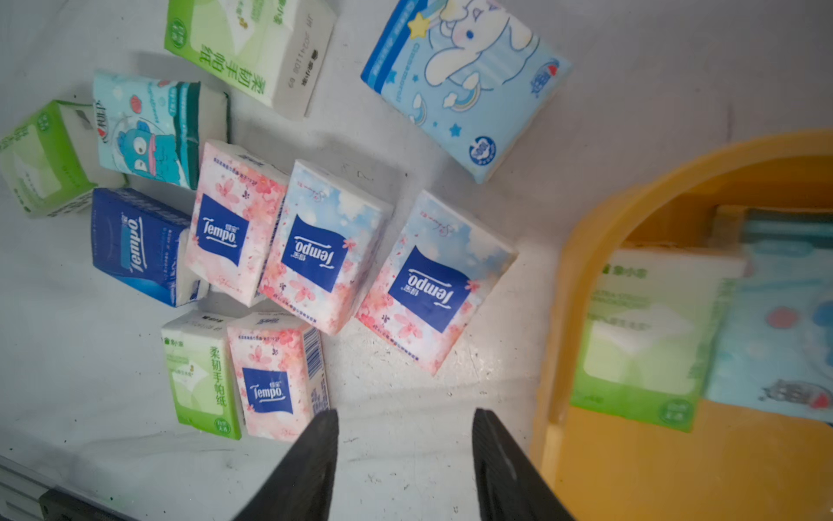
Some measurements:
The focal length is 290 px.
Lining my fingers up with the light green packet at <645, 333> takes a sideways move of 0.09 m to the right.
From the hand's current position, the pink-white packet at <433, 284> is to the right.
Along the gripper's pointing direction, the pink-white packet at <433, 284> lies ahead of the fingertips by 0.06 m.
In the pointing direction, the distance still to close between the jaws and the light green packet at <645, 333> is 0.03 m.
